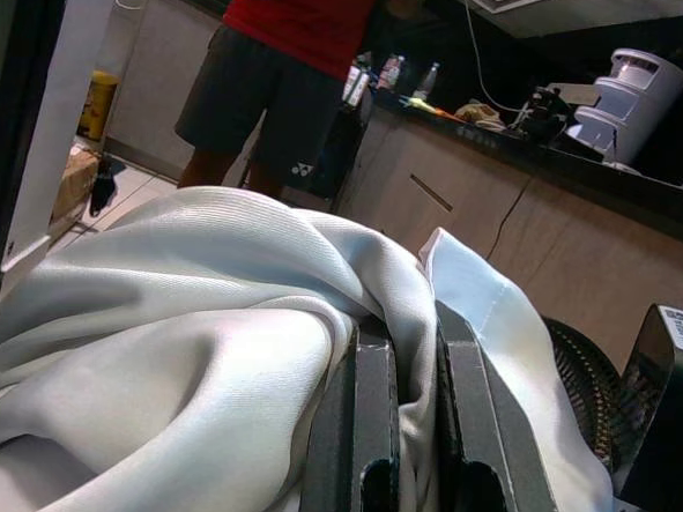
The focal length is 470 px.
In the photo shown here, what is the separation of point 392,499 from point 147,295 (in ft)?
0.217

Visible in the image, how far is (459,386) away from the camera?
75mm

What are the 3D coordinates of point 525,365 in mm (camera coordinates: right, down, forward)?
(45, 27, 115)

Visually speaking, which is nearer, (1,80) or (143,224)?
(143,224)

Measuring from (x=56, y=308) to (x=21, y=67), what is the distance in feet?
3.021

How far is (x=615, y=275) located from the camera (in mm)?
756

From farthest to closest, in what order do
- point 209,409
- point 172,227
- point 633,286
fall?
1. point 633,286
2. point 172,227
3. point 209,409

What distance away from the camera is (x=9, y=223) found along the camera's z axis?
92.2 centimetres

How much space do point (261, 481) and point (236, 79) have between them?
45.68 inches

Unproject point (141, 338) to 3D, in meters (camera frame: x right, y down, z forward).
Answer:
(-0.040, 0.016, 0.094)

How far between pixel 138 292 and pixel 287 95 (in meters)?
1.126

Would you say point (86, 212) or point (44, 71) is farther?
point (86, 212)

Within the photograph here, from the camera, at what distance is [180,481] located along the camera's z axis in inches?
2.70

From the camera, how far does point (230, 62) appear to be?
110.8 cm

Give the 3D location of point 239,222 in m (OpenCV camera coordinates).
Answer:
(-0.023, -0.008, 0.107)

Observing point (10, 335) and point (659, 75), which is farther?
point (659, 75)

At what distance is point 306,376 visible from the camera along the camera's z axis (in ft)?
0.273

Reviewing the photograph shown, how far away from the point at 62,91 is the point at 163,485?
1.061 meters

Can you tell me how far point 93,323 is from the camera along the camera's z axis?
10.3 centimetres

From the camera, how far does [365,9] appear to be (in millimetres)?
1102

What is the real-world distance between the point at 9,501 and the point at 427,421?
0.072 metres

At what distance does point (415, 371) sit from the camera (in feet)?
0.268

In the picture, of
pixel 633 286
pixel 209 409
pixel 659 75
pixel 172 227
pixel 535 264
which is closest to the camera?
pixel 209 409
